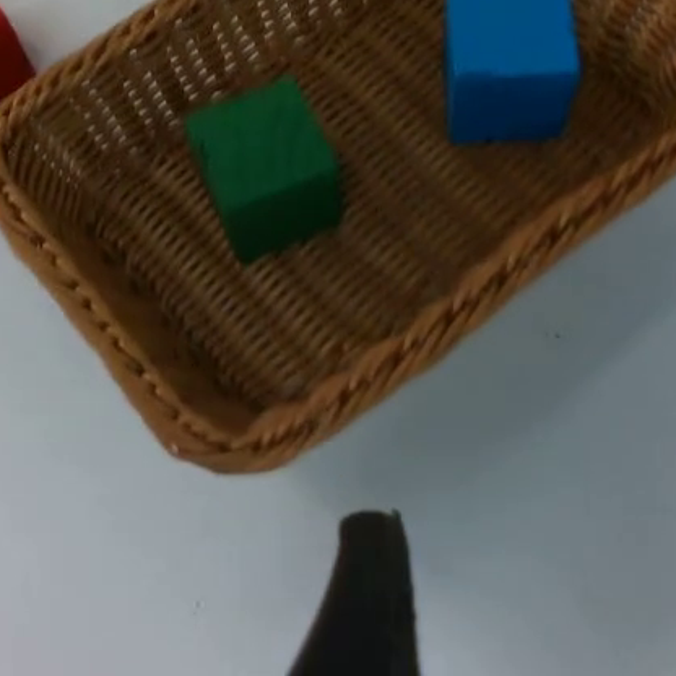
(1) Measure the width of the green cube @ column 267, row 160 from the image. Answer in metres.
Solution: The green cube @ column 267, row 160: about 0.051 m.
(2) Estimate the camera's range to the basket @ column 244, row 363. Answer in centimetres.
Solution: 41.2 cm.
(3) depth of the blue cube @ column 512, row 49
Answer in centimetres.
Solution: It's 40.0 cm away.
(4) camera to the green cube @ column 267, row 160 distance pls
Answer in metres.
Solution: It's 0.388 m away.
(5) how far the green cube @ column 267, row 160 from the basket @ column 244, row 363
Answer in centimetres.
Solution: ~8.5 cm
